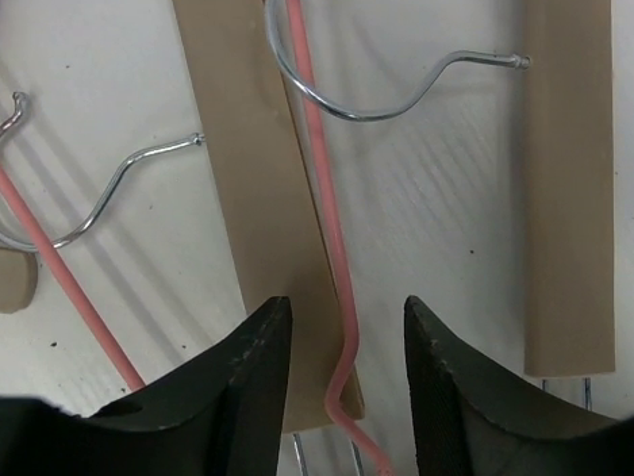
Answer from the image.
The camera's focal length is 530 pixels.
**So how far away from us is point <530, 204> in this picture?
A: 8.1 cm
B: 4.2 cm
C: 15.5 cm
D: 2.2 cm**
C

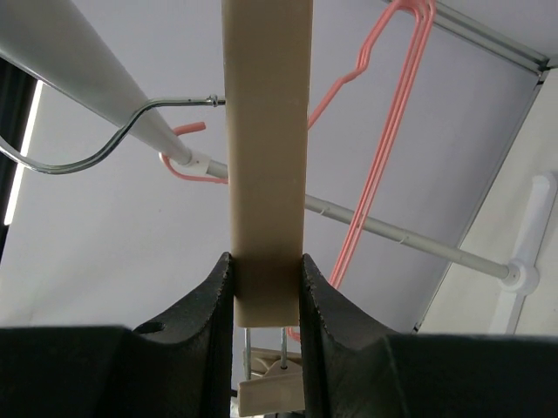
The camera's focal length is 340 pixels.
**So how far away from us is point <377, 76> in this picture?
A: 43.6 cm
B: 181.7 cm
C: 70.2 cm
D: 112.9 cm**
C

